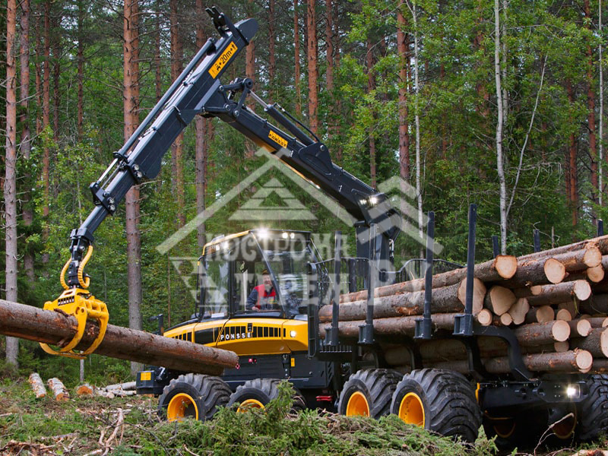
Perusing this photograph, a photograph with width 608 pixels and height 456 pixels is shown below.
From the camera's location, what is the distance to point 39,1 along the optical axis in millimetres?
26604

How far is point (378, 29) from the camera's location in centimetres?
3190

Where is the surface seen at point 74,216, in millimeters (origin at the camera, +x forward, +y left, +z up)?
(22076, 6442, 310)

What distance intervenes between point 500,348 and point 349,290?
3242 millimetres

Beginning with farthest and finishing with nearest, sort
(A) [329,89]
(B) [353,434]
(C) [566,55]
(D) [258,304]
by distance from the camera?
1. (A) [329,89]
2. (C) [566,55]
3. (D) [258,304]
4. (B) [353,434]

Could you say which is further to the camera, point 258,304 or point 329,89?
point 329,89

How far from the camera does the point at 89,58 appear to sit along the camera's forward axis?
99.0ft

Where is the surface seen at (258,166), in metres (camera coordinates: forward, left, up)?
(25.74, 1.50, 2.00)

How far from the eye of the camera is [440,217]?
22077 mm

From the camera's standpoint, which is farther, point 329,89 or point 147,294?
point 329,89

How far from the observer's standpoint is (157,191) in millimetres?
28819

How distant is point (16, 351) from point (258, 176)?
30.7 feet

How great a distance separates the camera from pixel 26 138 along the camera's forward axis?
21.2m

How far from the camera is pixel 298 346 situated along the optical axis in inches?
423

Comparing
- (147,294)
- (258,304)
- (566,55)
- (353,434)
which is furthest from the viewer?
(147,294)

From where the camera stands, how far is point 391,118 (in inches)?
880

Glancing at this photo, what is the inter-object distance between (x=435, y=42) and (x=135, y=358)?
51.7 ft

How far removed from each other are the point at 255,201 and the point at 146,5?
7.37 meters

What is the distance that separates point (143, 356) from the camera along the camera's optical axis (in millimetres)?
7531

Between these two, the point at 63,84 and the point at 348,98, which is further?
the point at 63,84

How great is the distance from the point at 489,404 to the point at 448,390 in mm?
627

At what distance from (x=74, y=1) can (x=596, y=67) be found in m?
19.7

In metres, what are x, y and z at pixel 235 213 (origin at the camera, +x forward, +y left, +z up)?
(24.33, 2.10, 0.46)
